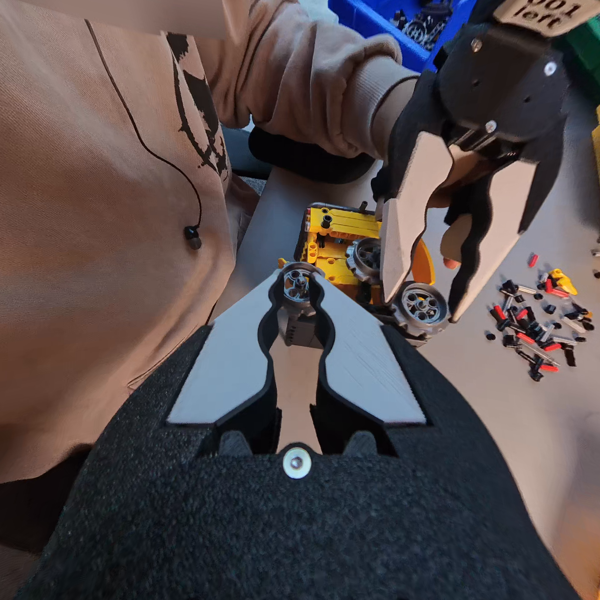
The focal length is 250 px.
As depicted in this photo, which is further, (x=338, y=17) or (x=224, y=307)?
(x=338, y=17)

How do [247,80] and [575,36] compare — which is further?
[575,36]

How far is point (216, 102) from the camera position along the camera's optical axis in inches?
12.03

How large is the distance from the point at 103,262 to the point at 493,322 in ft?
1.219

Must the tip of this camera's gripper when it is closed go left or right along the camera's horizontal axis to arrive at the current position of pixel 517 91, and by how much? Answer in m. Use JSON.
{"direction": "right", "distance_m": 0.121}

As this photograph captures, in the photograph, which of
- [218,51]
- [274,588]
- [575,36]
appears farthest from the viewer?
[575,36]

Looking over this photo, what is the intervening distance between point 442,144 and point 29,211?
0.234 m

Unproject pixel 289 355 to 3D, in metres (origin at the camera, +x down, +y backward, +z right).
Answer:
(0.061, -0.275, -0.011)

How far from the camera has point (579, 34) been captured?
34.4cm

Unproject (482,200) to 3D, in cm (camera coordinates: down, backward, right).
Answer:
(-6.1, -15.3, 11.1)

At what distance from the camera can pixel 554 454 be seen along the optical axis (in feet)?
0.796

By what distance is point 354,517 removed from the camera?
44 mm

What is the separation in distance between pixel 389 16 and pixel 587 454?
0.672 meters

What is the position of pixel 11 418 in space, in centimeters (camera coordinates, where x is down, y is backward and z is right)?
(8.1, -17.1, -19.6)

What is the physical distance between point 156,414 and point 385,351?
6.9 centimetres

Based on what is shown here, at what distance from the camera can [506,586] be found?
0.123 feet

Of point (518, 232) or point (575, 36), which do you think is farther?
point (575, 36)

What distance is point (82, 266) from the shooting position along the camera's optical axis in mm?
167

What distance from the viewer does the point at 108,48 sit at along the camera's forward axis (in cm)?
16.0

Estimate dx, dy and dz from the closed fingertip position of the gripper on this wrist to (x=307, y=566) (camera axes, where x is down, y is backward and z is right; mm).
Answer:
(56, 113, 1)

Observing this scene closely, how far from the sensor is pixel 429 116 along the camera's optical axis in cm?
14.5

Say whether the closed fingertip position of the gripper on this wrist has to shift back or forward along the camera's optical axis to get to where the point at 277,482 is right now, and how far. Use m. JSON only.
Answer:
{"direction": "back", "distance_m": 0.104}

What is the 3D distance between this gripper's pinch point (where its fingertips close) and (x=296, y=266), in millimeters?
11

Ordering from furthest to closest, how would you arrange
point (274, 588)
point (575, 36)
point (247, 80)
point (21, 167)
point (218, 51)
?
1. point (575, 36)
2. point (247, 80)
3. point (218, 51)
4. point (21, 167)
5. point (274, 588)

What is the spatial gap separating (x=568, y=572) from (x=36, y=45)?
1.732ft

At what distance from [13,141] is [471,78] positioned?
0.796 feet

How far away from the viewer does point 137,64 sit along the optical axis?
0.176 meters
